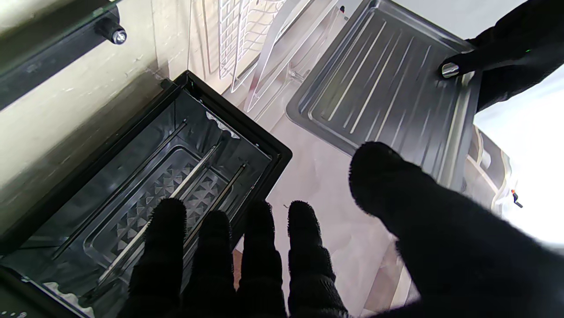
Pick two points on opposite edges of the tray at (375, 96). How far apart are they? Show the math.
True span ≈ 16.8 cm
Opposite edges: (325, 53), (470, 132)
Apparent span = sqrt((470 - 325)^2 + (132 - 53)^2) = 165 px
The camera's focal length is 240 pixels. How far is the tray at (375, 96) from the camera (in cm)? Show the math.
Depth = focal length * true span / apparent span = 240 * 16.8 / 165 = 24.4 cm
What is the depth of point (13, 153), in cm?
18.1
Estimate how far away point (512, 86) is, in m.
0.252
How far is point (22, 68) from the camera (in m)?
0.123
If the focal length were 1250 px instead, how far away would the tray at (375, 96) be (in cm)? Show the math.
Depth = focal length * true span / apparent span = 1250 * 16.8 / 165 = 127.3 cm
